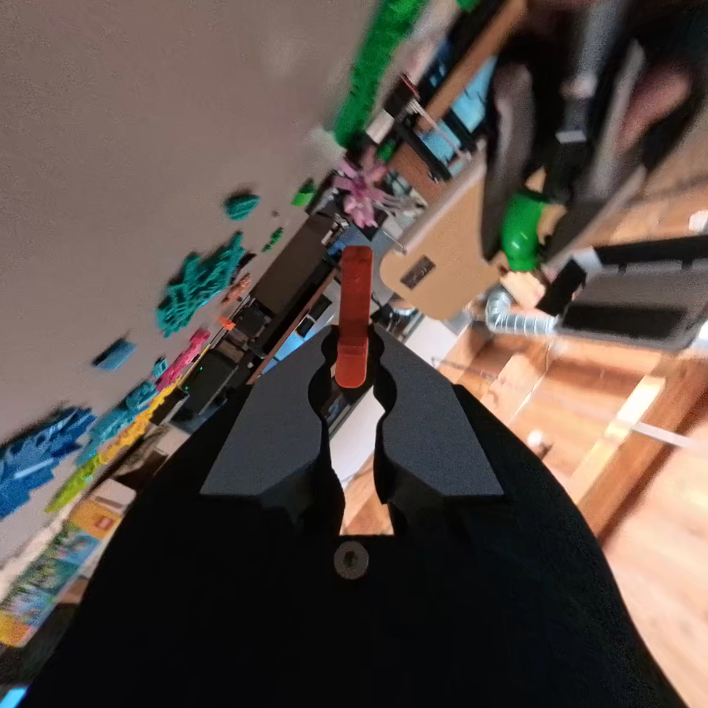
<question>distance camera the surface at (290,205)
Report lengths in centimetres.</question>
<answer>30.3 centimetres</answer>
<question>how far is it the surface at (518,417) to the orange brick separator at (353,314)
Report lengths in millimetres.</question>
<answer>3665 millimetres</answer>
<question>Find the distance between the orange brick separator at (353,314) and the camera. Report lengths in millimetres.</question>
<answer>151 millimetres</answer>
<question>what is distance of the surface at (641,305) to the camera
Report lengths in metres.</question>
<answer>0.656 metres</answer>
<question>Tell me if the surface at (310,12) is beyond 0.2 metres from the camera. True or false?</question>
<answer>false</answer>
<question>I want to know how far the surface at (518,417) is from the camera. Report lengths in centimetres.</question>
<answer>326.1 centimetres</answer>
